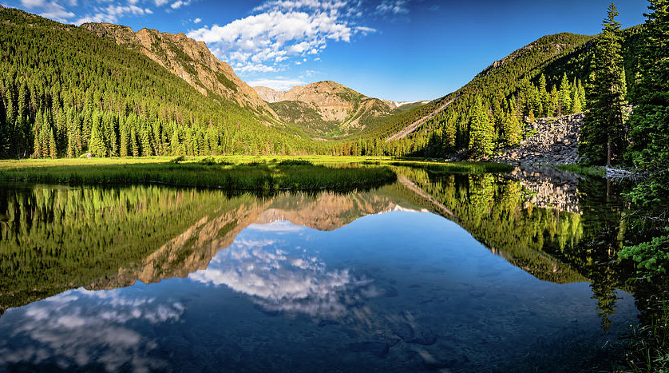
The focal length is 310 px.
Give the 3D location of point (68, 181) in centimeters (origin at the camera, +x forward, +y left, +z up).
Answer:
(4092, 3446, 62)

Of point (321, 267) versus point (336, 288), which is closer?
point (336, 288)

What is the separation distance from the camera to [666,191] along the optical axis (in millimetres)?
6429

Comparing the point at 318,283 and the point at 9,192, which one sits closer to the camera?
the point at 318,283

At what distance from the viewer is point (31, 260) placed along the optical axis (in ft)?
38.2

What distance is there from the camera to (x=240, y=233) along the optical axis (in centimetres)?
1667

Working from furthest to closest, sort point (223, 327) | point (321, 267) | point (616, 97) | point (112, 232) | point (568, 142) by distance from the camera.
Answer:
point (568, 142) > point (616, 97) > point (112, 232) > point (321, 267) > point (223, 327)

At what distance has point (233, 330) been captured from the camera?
23.0 ft

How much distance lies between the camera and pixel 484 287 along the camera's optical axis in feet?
31.0

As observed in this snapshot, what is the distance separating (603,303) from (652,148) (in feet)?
13.2

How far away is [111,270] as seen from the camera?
36.0ft

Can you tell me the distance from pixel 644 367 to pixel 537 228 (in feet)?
40.1

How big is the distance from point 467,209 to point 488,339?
17.8m

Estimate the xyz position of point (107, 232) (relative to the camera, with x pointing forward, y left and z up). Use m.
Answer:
(15.94, 11.47, -2.34)

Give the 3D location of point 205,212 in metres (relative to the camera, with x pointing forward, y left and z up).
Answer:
(21.60, 8.89, -1.77)

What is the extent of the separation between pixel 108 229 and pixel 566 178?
51.0m

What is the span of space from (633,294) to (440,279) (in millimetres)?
5011

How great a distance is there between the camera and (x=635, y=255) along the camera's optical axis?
18.2 feet

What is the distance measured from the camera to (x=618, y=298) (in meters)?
8.08

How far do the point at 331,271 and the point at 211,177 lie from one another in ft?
102

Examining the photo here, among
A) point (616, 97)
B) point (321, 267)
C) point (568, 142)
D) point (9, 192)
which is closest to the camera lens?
point (321, 267)

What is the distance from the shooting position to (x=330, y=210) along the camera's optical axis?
76.9 ft

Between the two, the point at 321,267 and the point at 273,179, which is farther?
the point at 273,179
